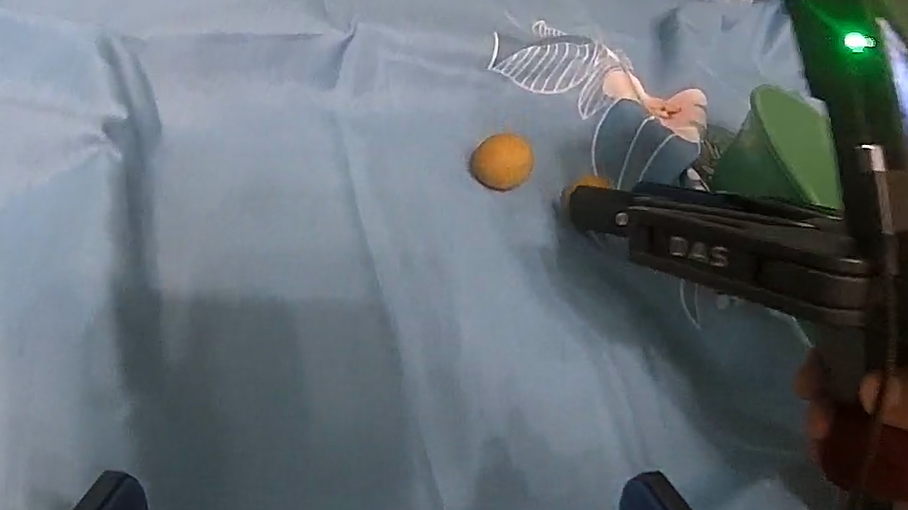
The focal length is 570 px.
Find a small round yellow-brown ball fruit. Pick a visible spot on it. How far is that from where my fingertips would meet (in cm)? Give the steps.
Where the fingertips would meet: at (389, 464), depth: about 13.1 cm
Small round yellow-brown ball fruit: at (505, 159), depth: about 24.5 cm
Ahead = object depth - fingertip depth = 24.5 - 13.1 = 11.4 cm
Right of the fingertips: about 5.1 cm
Down from the fingertips: about -10.5 cm
Distance = sqrt(ahead^2 + right^2 + down^2) = sqrt(11.4^2 + 5.1^2 + (-10.5)^2) = 16.3 cm
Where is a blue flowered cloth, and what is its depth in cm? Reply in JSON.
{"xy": [91, 176], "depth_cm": 15.9}
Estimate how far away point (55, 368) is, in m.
0.142
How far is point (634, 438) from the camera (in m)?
0.204
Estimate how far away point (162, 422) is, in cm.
15.4
